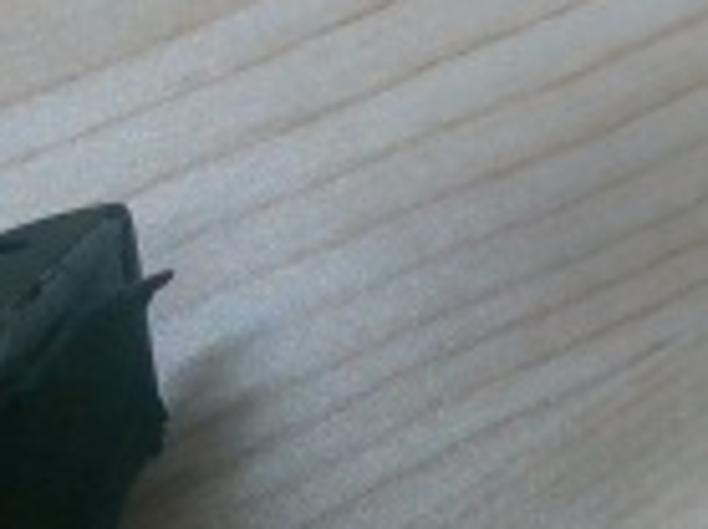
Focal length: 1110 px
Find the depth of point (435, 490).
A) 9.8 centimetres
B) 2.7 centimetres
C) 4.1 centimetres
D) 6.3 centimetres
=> A)
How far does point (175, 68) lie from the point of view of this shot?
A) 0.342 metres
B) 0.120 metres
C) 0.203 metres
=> B)
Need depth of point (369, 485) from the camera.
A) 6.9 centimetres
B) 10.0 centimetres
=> B)
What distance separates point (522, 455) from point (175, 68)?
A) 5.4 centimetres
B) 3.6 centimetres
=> A)
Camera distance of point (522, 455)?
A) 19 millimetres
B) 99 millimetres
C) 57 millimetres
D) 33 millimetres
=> B)
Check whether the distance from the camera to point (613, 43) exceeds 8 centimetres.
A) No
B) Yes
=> B)
